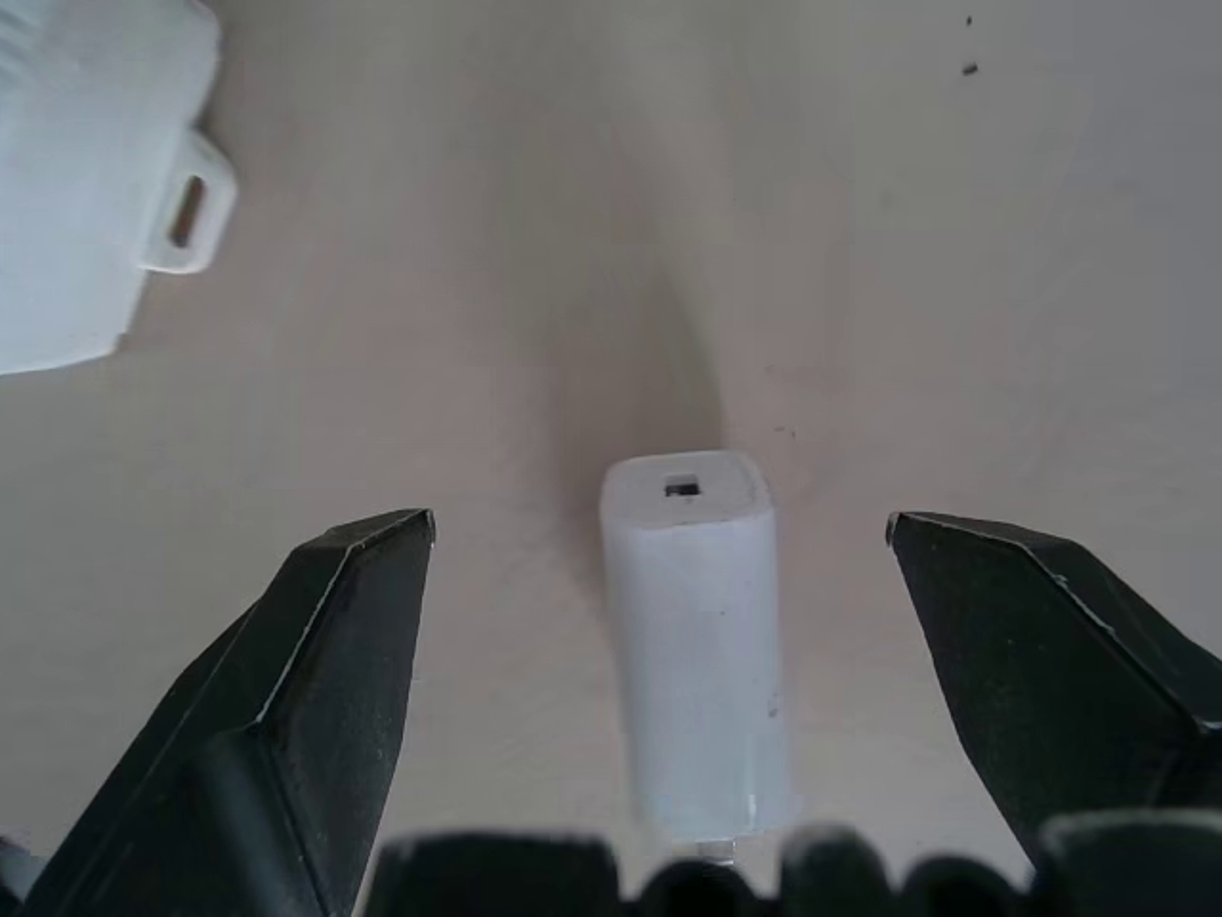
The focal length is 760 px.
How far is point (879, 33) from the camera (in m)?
0.115
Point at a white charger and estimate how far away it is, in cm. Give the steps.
Position in the image: (695, 642)
Edge pixels: (616, 664), (778, 650)
Apparent size = √((778 - 616)² + (664 - 650)²) = 163 px
Physical size ≈ 2.3 cm
Depth = focal length × physical size / apparent size = 760 × 2.3 / 163 = 10.7 cm
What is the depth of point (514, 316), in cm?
12.8
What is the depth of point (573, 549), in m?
0.138
